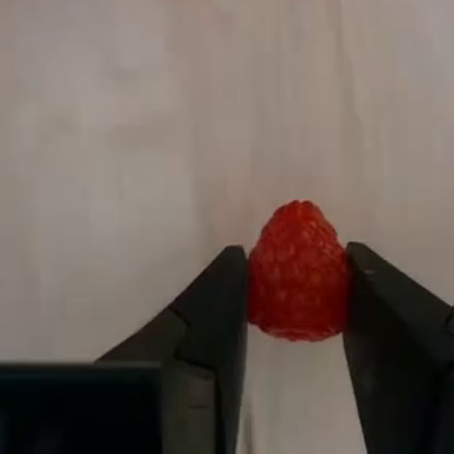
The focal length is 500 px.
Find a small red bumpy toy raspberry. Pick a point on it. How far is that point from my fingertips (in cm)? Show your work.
Where the fingertips would meet: at (287, 272), depth ≈ 11.0 cm
Small red bumpy toy raspberry: at (300, 272), depth ≈ 9.2 cm
Ahead = object depth − fingertip depth = 9.2 − 11.0 = -1.8 cm
Right of the fingertips ≈ 0.1 cm
Down from the fingertips ≈ -0.3 cm
Total distance = √(ahead² + right² + down²) = √((-1.8)² + 0.1² + (-0.3)²) = 1.8 cm
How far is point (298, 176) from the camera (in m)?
0.132
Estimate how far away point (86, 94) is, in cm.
13.3
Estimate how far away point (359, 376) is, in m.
0.078
